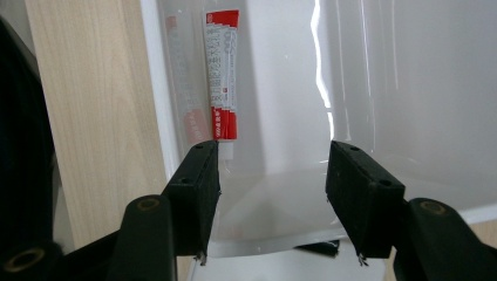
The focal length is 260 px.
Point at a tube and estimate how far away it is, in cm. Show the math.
Location: (220, 76)
Edge pixels: (208, 75), (236, 75)
Size in the image = 236 - 208 = 28 px
Physical size: about 2.5 cm
Depth = focal length * physical size / size in the image = 260 * 2.5 / 28 = 23.2 cm
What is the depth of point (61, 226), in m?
0.32
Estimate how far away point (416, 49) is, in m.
0.25
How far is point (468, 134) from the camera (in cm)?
25.4
